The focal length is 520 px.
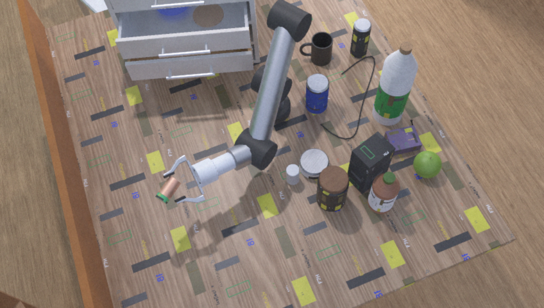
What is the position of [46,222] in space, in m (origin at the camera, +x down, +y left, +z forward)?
(0.287, 0.939, 2.178)

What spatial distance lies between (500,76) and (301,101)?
128.5cm

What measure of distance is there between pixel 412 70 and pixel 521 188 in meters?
1.124

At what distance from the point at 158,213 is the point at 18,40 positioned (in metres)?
1.706

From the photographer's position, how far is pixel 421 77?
2436mm

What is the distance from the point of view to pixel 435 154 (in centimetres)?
142.5

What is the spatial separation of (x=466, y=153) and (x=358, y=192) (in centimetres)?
99.6

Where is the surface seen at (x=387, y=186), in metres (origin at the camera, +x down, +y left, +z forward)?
(0.081, -0.289, 1.304)

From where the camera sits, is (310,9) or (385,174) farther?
(310,9)

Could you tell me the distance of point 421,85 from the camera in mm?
2418

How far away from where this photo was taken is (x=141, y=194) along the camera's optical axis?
1.477 meters

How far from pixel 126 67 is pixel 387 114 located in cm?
75.0

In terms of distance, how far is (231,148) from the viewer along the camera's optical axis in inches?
52.22

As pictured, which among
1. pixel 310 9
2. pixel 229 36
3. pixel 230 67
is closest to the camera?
pixel 229 36

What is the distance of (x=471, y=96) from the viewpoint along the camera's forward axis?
237.8 cm

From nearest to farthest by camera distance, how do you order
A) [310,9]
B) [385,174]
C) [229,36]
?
1. [385,174]
2. [229,36]
3. [310,9]

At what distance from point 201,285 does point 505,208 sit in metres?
1.376

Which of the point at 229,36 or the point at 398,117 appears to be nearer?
the point at 229,36

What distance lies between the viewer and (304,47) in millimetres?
1694

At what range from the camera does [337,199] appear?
53.01 inches

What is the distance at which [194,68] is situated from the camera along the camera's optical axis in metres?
1.501

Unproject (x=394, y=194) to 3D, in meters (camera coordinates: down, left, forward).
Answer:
(0.101, -0.310, 1.320)
